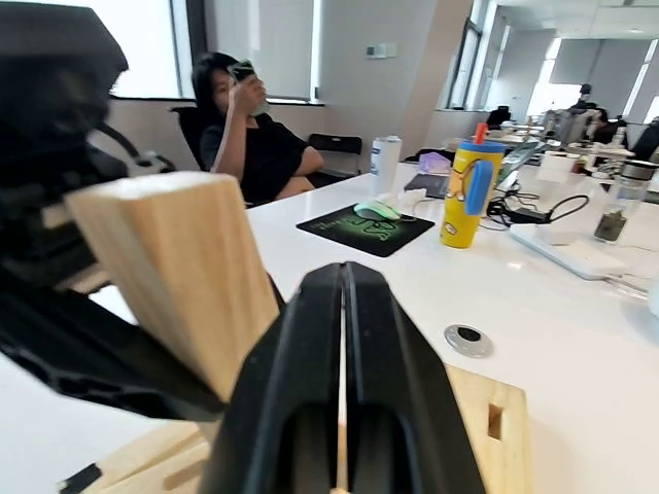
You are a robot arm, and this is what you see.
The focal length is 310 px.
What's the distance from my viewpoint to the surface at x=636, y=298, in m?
0.510 m
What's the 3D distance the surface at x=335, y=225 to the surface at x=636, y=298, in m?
0.571 m
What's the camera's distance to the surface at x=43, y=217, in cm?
12.5 cm
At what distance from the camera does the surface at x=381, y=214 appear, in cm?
78.7 cm
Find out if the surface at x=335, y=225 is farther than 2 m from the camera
Nope
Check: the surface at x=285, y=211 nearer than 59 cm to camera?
Nope
